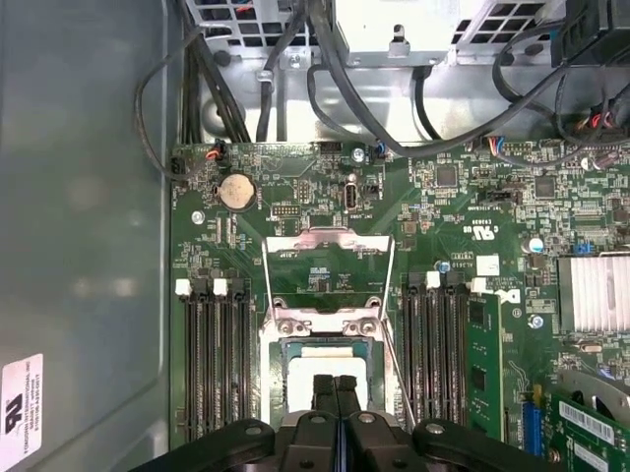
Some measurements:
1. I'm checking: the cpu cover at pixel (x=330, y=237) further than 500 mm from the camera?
No.
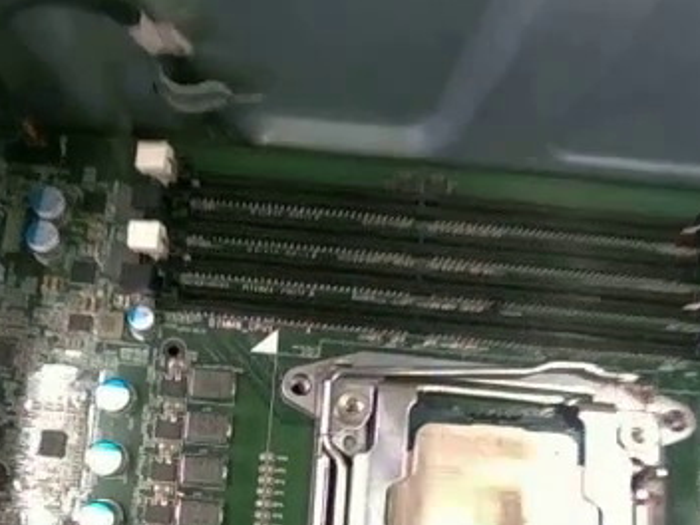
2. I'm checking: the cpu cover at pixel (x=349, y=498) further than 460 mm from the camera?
No.
